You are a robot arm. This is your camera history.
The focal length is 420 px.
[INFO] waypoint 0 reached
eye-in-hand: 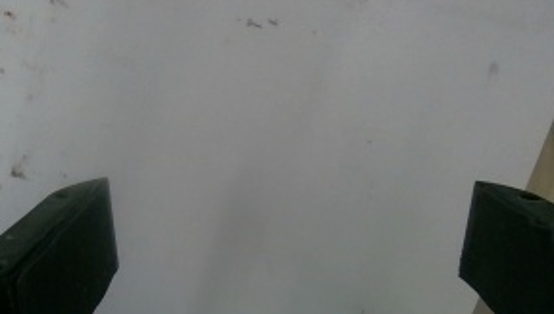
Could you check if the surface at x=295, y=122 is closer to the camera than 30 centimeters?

Yes.

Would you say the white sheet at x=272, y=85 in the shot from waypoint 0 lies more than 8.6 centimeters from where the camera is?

Yes.

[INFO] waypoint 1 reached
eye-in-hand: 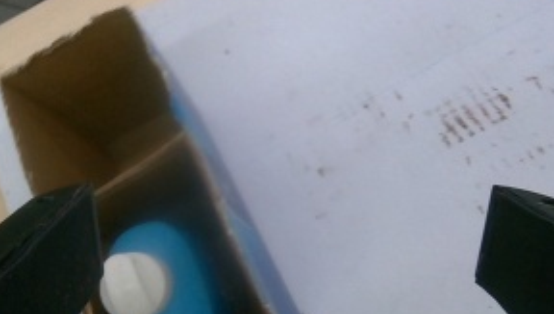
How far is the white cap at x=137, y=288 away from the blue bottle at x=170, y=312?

2.4 centimeters.

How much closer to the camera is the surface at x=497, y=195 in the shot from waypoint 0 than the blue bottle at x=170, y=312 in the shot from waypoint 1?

12.8 centimeters.

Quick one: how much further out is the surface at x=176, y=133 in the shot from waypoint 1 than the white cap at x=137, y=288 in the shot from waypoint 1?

20.2 centimeters.

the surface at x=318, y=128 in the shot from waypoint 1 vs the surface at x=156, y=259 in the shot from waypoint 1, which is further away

The surface at x=318, y=128 in the shot from waypoint 1.

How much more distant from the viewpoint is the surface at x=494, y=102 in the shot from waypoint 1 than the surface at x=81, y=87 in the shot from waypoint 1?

9.7 centimeters.

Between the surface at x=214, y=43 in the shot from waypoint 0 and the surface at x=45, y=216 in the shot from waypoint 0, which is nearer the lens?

The surface at x=45, y=216 in the shot from waypoint 0.

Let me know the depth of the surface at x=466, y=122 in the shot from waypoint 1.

40.0 centimeters.

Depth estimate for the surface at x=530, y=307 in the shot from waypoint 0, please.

7.7 centimeters.

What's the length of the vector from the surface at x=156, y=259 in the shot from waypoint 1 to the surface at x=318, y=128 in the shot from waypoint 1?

23.0 centimeters.

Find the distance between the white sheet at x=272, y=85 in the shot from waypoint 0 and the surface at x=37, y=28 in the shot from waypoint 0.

12.0 centimeters.

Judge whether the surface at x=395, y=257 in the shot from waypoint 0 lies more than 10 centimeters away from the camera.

Yes.

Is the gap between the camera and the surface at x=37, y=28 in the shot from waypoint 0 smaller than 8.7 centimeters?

No.

